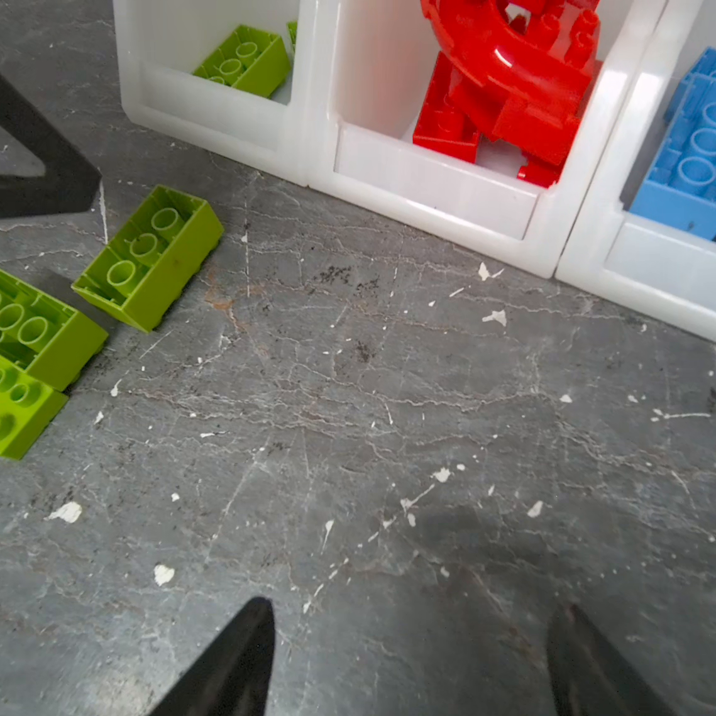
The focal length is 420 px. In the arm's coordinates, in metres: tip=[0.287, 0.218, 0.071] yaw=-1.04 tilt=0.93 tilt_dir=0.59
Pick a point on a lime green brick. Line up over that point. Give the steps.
Lime green brick: pixel (33, 331)
Going straight down, the gripper lands at: (423, 609)
Offset right in the image ≈ -0.174 m
Offset up in the image ≈ 0.105 m
Image right, in the arm's axes = (cos(yaw), sin(yaw)) = (cos(-1.04), sin(-1.04)) = (0.506, -0.862)
Image up, in the arm's axes = (-sin(yaw), cos(yaw)) = (0.862, 0.506)
Move = offset right × image right + offset up × image up = -0.174 × (0.506, -0.862) + 0.105 × (0.862, 0.506) = (0.002, 0.203) m
Goal = tip + move = (0.287, 0.218) + (0.002, 0.203) = (0.289, 0.421) m
Length of the move = √(0.002² + 0.203²) = 0.203 m
Lined up before moving (within 0.02 m)? 0.203 ≥ 0.02, so no
